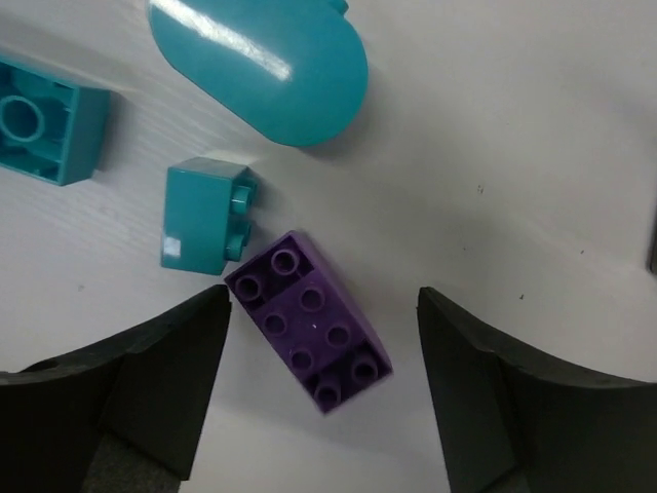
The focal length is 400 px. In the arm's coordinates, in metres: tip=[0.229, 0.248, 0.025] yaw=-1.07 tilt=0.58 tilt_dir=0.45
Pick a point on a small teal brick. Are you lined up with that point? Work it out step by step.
Small teal brick: at (210, 192)
Where the gripper would land: (321, 295)
Offset right in the picture ≈ -0.032 m
Offset up in the picture ≈ 0.041 m
Picture right, in the arm's axes = (cos(yaw), sin(yaw)) = (cos(-1.07), sin(-1.07)) = (0.480, -0.877)
Picture up, in the arm's axes = (-sin(yaw), cos(yaw)) = (0.877, 0.480)
Move = offset right × picture right + offset up × picture up = -0.032 × (0.480, -0.877) + 0.041 × (0.877, 0.480) = (0.021, 0.048) m
New position = tip + move = (0.229, 0.248) + (0.021, 0.048) = (0.250, 0.296) m
Length of the move = √(0.021² + 0.048²) = 0.052 m
Lined up (within 0.02 m)? 0.052 ≥ 0.02, so no
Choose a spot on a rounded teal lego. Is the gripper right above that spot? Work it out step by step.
Rounded teal lego: at (283, 62)
Where the gripper would land: (321, 295)
Offset right in the picture ≈ -0.009 m
Offset up in the picture ≈ 0.077 m
Picture right, in the arm's axes = (cos(yaw), sin(yaw)) = (cos(-1.07), sin(-1.07)) = (0.480, -0.877)
Picture up, in the arm's axes = (-sin(yaw), cos(yaw)) = (0.877, 0.480)
Move = offset right × picture right + offset up × picture up = -0.009 × (0.480, -0.877) + 0.077 × (0.877, 0.480) = (0.063, 0.045) m
New position = tip + move = (0.229, 0.248) + (0.063, 0.045) = (0.292, 0.293) m
Length of the move = √(0.063² + 0.045²) = 0.077 m
Lined up (within 0.02 m)? 0.077 ≥ 0.02, so no
